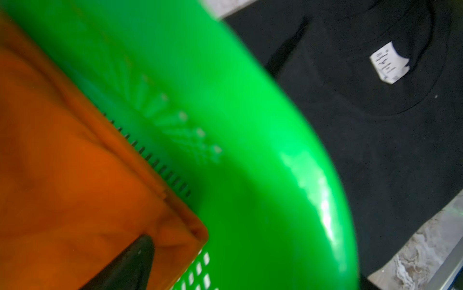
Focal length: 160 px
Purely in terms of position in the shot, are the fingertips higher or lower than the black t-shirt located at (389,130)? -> Lower.
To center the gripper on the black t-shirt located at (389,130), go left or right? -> Right.
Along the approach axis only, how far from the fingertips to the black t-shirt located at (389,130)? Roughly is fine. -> 0.08 metres.
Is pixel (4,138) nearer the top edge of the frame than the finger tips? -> Yes.
